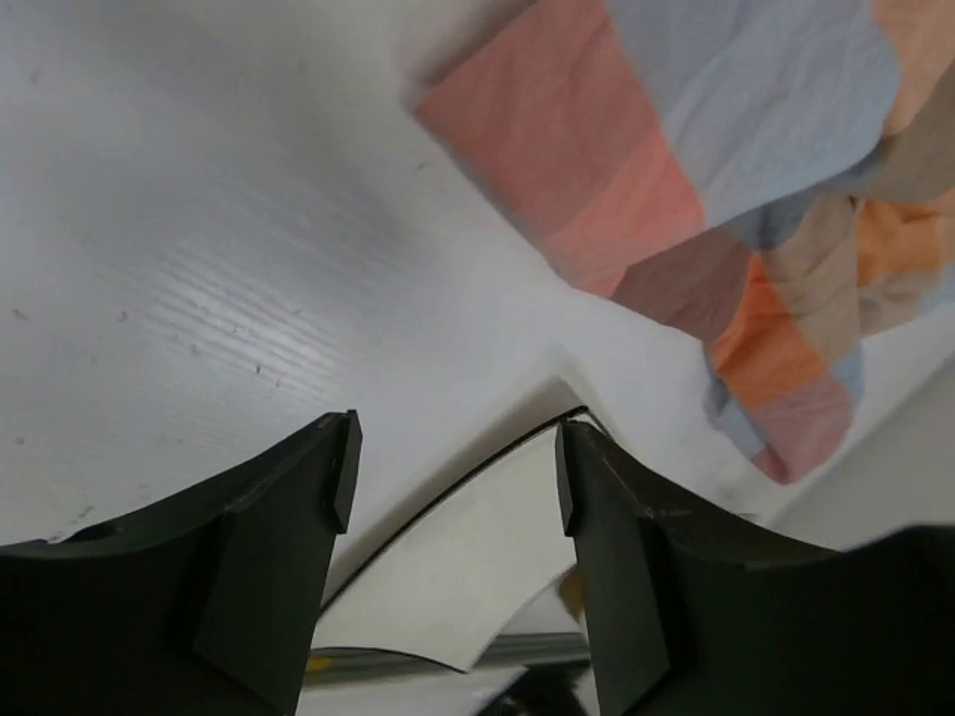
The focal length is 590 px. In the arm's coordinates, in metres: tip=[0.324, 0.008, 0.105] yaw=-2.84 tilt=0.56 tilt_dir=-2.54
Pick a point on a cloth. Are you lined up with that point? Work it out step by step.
Cloth: at (731, 167)
Spot straight below the gripper: (327, 261)
Gap right in the picture ≈ 0.150 m
Gap up in the picture ≈ 0.019 m
Picture right, in the arm's axes = (cos(yaw), sin(yaw)) = (cos(-2.84), sin(-2.84)) = (-0.955, -0.297)
Picture up, in the arm's axes = (-sin(yaw), cos(yaw)) = (0.297, -0.955)
Move = gap right × picture right + gap up × picture up = 0.150 × (-0.955, -0.297) + 0.019 × (0.297, -0.955) = (-0.138, -0.063) m
Target = tip + move = (0.324, 0.008) + (-0.138, -0.063) = (0.186, -0.055) m
Length of the move = √((-0.138)² + (-0.063)²) = 0.152 m
Lined up (within 0.02 m)? 0.152 ≥ 0.02, so no
